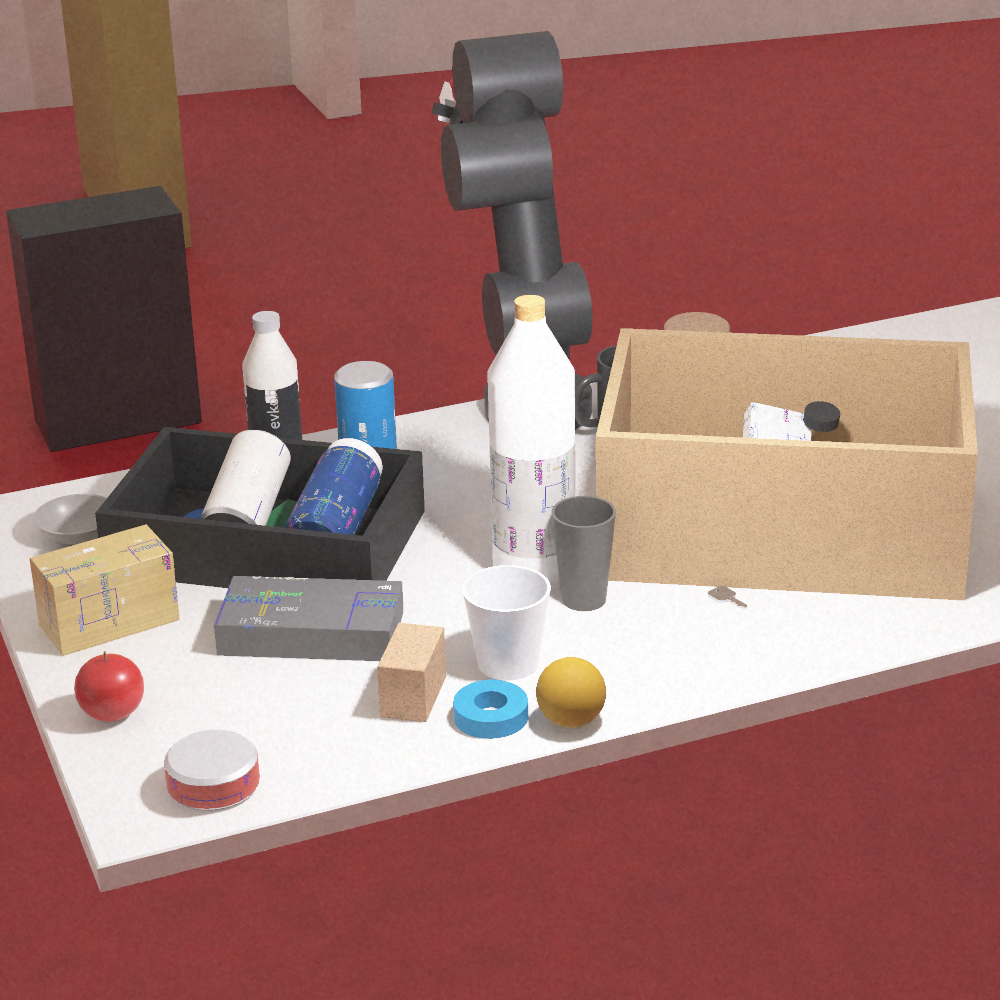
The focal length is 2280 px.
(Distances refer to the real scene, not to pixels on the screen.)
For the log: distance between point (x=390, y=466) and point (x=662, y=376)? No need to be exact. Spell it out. thirty-two centimetres
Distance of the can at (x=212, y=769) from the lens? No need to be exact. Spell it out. two hundred six centimetres
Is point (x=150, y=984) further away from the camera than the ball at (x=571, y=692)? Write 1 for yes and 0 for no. 1
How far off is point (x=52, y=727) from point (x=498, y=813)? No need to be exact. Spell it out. one hundred centimetres
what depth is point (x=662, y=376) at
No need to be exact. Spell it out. two hundred fifty-four centimetres
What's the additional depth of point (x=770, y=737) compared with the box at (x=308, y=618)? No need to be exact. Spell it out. ninety-three centimetres
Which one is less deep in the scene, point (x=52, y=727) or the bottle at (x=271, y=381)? point (x=52, y=727)
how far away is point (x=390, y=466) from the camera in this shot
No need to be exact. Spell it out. two hundred fifty centimetres
